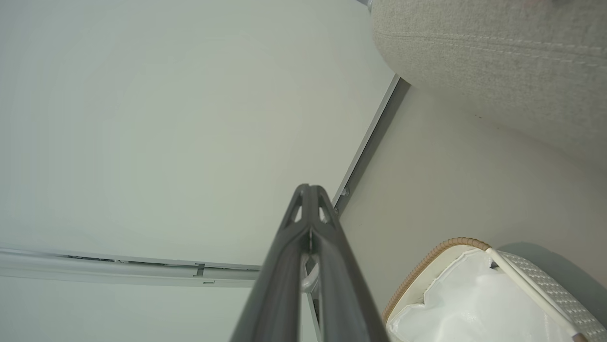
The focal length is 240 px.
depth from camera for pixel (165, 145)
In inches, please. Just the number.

25.1

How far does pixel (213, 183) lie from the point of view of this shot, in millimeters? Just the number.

748

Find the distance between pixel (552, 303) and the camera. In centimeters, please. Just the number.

23.8

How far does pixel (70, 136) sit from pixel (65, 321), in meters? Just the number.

0.514

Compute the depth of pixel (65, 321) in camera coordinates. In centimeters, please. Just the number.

62.1

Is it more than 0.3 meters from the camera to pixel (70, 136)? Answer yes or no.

yes

